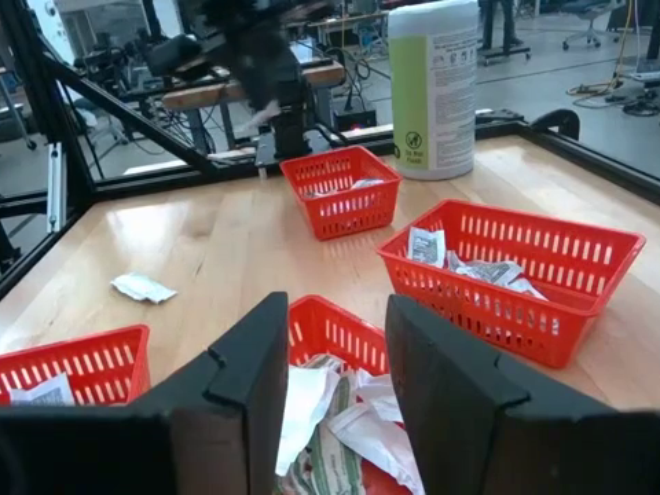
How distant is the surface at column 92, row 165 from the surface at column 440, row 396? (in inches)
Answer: Somewhere around 32 in.
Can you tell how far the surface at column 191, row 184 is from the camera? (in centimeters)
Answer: I'd estimate 74 cm.
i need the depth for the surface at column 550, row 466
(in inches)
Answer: 2 in.
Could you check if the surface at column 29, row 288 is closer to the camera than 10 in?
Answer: No
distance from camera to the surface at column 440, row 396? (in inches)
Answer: The depth is 3 in.
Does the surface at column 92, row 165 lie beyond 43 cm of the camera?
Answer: Yes
